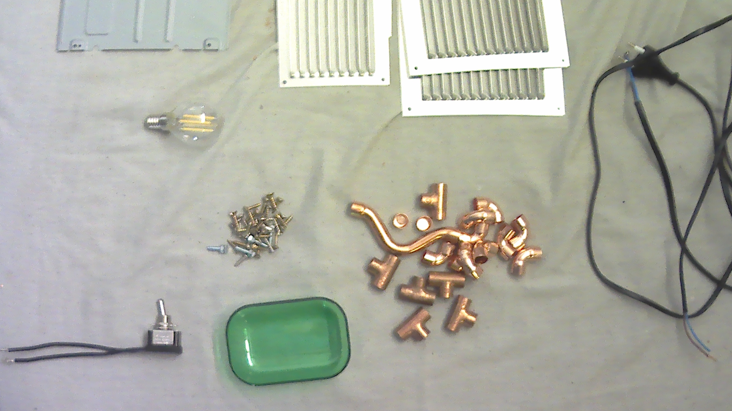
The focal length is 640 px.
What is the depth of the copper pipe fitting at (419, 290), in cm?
63.3
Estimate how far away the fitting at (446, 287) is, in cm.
65.0
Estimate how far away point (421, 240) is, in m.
0.640
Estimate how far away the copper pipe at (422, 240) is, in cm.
64.9
